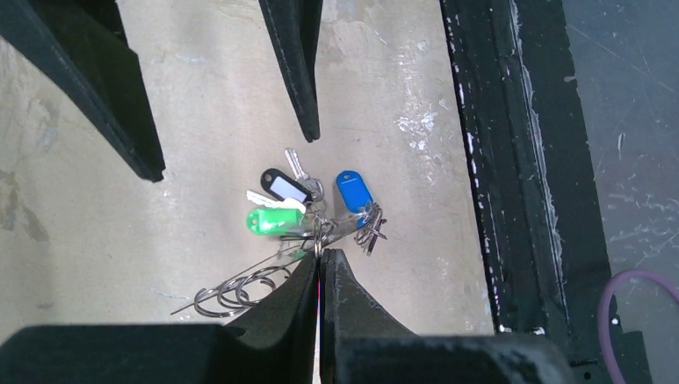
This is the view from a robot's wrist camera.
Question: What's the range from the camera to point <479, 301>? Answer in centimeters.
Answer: 32.8 centimeters

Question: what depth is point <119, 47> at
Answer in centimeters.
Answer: 14.0 centimeters

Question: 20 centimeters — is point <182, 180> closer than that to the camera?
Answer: No

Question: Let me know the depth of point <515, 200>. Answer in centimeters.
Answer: 33.4 centimeters

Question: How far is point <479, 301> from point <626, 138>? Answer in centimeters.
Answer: 20.5 centimeters

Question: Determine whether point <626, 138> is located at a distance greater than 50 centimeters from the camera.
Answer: No

